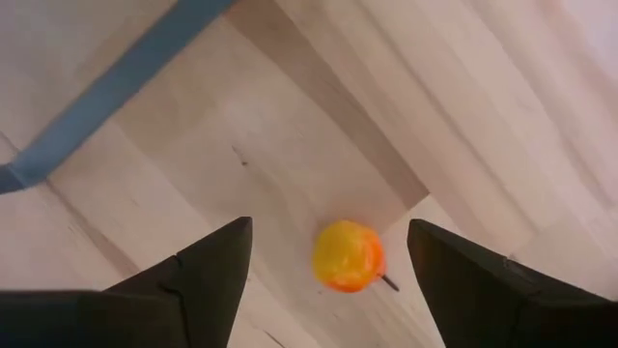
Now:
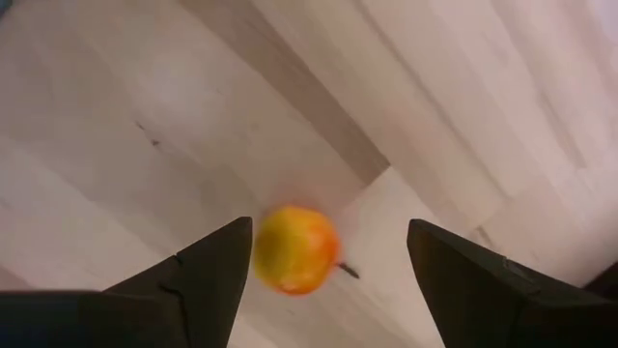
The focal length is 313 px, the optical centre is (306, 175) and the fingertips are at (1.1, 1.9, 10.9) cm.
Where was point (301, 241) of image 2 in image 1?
[352, 246]
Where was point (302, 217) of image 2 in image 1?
[354, 229]
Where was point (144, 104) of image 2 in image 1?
[239, 134]
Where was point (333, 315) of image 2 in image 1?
[372, 322]
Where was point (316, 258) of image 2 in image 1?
[364, 261]
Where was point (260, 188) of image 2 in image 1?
[320, 204]
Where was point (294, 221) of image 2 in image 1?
[347, 231]
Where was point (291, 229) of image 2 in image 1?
[345, 237]
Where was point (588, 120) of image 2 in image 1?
[613, 165]
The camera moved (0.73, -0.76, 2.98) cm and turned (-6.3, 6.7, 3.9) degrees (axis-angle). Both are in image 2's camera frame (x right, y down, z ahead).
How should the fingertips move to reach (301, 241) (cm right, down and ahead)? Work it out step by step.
Same point in image 1: (352, 246)
Lens distortion: small
Without the rotation = (352, 246) rotated by (6.3, -6.7, -3.9) degrees = (318, 208)
Parallax in y = 208 − 241 = -33 px
Pixels from centre = 208 − 175 = 33 px
Depth = (focal length × move down − pixels from centre × move ahead) ÷ parallax = (313 × (-0.76) − 33 × 2.98) ÷ (-33) = (-237.88 − 98.34) ÷ (-33) = -336.22 ÷ (-33) = 10.2 cm
Right of the camera = (x − centre x) × depth ÷ focal length = (301 − 306) × 10.2 ÷ 313 = -0.2 cm
Down from the camera = (y − centre y) × depth ÷ focal length = (241 − 175) × 10.2 ÷ 313 = 2.2 cm
Offset = (right, down, depth) − fingertips = (-0.2, 2.2, 10.2) − (1.1, 1.9, 10.9) = (-1.3, 0.3, -0.7) cm
Between the fingers? yes
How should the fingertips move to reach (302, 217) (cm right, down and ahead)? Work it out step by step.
Same point in image 1: (354, 229)
Lens distortion: small
Without the rotation = (354, 229) rotated by (6.3, -6.7, -3.9) degrees = (319, 192)
Parallax in y = 192 − 217 = -25 px
Pixels from centre = 192 − 175 = 17 px
Depth = (focal length × move down − pixels from centre × move ahead) ÷ parallax = (313 × (-0.76) − 17 × 2.98) ÷ (-25) = (-237.88 − 50.66) ÷ (-25) = -288.54 ÷ (-25) = 11.5 cm
Right of the camera = (x − centre x) × depth ÷ focal length = (302 − 306) × 11.5 ÷ 313 = -0.1 cm
Down from the camera = (y − centre y) × depth ÷ focal length = (217 − 175) × 11.5 ÷ 313 = 1.5 cm
Offset = (right, down, depth) − fingertips = (-0.1, 1.5, 11.5) − (1.1, 1.9, 10.9) = (-1.2, -0.4, 0.6) cm
Between the fingers? maybe
